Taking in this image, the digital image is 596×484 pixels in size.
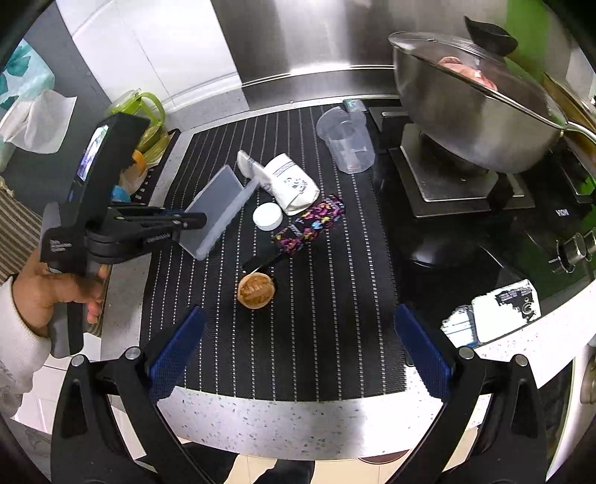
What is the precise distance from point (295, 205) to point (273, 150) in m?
0.130

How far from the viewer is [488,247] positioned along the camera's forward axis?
0.645 ft

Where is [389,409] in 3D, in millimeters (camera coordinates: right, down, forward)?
(84, 153, 157)

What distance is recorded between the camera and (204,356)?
20.9 cm

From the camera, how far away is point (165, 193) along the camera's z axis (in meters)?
0.336

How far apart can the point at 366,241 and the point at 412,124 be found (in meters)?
0.216

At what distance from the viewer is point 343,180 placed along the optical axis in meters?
0.277

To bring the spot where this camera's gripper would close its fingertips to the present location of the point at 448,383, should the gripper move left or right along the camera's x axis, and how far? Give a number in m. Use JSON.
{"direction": "right", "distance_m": 0.051}

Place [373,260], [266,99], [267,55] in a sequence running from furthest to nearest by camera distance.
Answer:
[266,99] → [267,55] → [373,260]

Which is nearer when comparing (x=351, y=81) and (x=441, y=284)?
(x=441, y=284)

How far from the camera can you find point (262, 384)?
18.8cm

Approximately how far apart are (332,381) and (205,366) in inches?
5.17

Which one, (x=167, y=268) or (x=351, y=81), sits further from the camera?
(x=351, y=81)

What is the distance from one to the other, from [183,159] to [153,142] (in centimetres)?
9.7

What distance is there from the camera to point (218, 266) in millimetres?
253

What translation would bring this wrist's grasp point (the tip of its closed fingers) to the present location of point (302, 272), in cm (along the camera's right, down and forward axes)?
(0.4, -0.6, 10.4)

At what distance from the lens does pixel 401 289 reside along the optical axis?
20.4cm

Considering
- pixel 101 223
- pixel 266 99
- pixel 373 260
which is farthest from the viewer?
pixel 266 99

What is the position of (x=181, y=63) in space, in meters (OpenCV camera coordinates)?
(-0.215, -0.332, 0.285)

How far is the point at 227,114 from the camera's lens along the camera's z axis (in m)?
0.406

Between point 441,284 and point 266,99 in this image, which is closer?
point 441,284

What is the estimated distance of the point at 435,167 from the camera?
24.9 centimetres

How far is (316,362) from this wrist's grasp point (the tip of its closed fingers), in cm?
9.7

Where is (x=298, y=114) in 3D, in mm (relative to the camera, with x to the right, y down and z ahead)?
(2, -230, 367)

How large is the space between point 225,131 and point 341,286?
0.349 meters

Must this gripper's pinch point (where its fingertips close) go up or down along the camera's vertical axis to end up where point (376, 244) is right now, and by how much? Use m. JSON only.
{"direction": "up", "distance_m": 0.035}

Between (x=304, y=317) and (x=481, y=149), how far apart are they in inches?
9.08
